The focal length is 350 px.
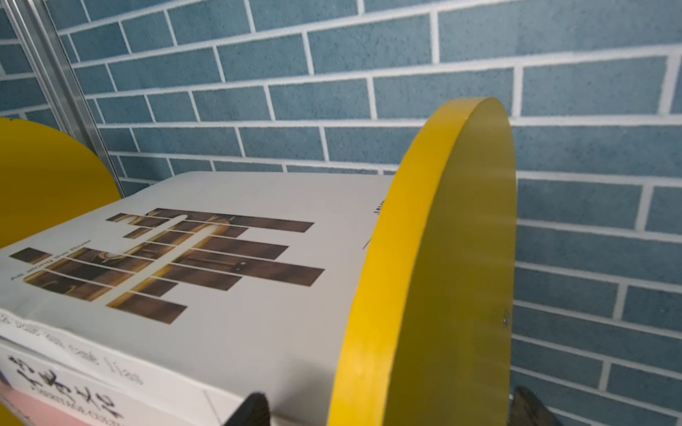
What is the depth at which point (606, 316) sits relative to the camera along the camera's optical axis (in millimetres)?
280

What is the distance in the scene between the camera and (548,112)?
24.6 centimetres

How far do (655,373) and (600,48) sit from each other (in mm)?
266

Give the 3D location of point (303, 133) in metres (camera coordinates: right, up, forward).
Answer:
(-0.037, 0.080, 0.383)

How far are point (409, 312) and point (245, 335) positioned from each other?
3.13 inches

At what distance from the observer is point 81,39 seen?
0.527m

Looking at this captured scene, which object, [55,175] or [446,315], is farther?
[55,175]

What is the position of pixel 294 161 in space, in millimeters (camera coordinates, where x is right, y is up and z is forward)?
(-50, 55, 410)

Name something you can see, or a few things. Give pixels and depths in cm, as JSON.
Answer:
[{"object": "yellow side panel", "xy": [419, 284], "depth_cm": 7.6}]

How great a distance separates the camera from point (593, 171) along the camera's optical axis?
243 mm

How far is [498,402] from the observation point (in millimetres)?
183

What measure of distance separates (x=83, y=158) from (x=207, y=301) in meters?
0.424

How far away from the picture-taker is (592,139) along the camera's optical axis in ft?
0.776

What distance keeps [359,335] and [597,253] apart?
283 millimetres

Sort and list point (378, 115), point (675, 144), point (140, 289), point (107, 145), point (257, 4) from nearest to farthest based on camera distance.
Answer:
1. point (140, 289)
2. point (675, 144)
3. point (378, 115)
4. point (257, 4)
5. point (107, 145)

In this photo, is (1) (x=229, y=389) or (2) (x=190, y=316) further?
(2) (x=190, y=316)

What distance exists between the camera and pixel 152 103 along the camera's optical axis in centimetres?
50.1

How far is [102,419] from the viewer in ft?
0.622
